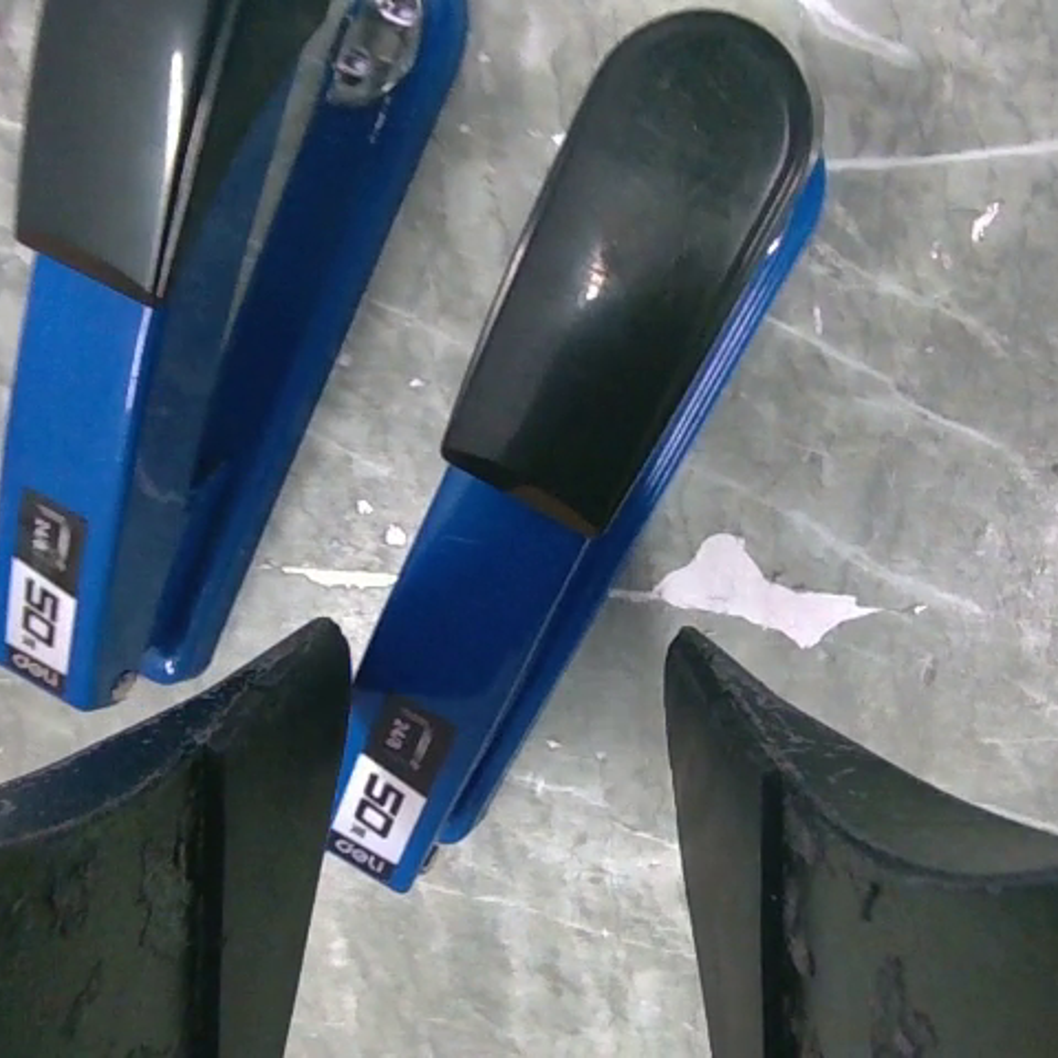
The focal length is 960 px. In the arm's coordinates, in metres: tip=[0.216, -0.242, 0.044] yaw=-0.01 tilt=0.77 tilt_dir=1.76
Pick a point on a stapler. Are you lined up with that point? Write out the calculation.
Stapler: pixel (673, 221)
Spot straight below the gripper: (505, 646)
Gap right in the picture ≈ 0.026 m
Gap up in the picture ≈ 0.058 m
Picture right, in the arm's axes = (cos(yaw), sin(yaw)) = (cos(-0.01), sin(-0.01)) = (1.000, -0.010)
Picture up, in the arm's axes = (-sin(yaw), cos(yaw)) = (0.010, 1.000)
Move = gap right · picture right + gap up · picture up = 0.026 · (1.000, -0.010) + 0.058 · (0.010, 1.000) = (0.027, 0.058) m
Goal = tip + move = (0.216, -0.242) + (0.027, 0.058) = (0.243, -0.184) m
Length of the move = √(0.027² + 0.058²) = 0.064 m
Lined up (within 0.02 m)? 0.064 ≥ 0.02, so no
